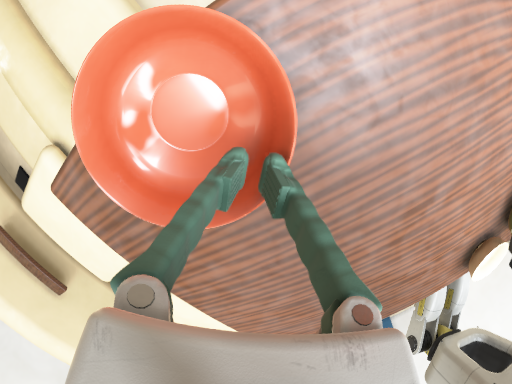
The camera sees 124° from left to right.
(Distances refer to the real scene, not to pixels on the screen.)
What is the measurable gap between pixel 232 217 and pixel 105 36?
177mm

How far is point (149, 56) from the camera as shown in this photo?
165 millimetres

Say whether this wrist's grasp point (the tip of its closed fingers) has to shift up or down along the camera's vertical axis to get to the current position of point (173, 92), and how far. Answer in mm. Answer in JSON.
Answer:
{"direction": "up", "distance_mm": 75}

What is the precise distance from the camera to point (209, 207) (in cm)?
12.2

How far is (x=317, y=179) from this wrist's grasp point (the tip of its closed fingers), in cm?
10.7

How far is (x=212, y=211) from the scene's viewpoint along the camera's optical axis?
12.9 centimetres

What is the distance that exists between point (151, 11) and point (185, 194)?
0.169 metres

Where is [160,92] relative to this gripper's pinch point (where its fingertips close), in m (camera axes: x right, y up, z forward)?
(-0.087, 0.076, 0.019)

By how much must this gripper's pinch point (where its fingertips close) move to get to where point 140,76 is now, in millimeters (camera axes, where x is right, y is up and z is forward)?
(-102, 87, 2)

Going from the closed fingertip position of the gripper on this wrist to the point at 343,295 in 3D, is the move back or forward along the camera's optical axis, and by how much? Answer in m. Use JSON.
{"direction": "back", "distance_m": 0.092}

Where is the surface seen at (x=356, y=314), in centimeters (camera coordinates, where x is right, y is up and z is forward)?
(3.6, -4.3, 7.1)

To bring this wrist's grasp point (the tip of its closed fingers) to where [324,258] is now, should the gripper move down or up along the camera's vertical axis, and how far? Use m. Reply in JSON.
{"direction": "down", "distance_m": 0.047}

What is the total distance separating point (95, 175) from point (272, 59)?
17.6cm

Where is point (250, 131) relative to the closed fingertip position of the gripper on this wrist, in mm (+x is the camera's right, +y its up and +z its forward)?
(-3, 38, 33)

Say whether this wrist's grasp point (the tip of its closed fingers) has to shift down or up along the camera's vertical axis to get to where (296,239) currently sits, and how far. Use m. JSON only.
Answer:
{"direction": "down", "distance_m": 0.043}

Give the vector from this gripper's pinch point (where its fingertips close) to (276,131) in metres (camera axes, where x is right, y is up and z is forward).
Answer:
(0.018, 0.031, 0.009)

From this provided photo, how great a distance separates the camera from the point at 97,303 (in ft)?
3.512

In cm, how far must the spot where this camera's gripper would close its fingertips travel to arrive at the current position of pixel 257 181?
2.8

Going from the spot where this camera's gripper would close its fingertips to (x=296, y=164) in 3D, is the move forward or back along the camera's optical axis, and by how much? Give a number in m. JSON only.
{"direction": "forward", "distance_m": 0.071}

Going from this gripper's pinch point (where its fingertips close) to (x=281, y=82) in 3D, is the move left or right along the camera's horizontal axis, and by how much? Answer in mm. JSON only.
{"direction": "right", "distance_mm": 19}
